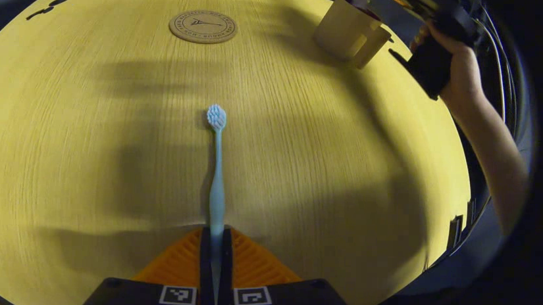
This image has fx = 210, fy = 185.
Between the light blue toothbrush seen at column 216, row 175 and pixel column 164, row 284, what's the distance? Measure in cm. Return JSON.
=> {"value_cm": 9.7}
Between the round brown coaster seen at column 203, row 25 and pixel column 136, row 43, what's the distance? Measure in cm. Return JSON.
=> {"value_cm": 9.0}
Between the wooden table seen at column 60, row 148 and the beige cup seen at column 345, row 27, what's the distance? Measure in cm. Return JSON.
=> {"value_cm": 36.3}
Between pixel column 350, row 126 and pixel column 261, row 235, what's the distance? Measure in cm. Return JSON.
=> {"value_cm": 16.3}
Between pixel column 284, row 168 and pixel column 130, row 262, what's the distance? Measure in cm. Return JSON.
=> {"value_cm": 15.0}
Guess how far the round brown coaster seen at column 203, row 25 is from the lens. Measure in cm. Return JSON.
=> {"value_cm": 21.2}
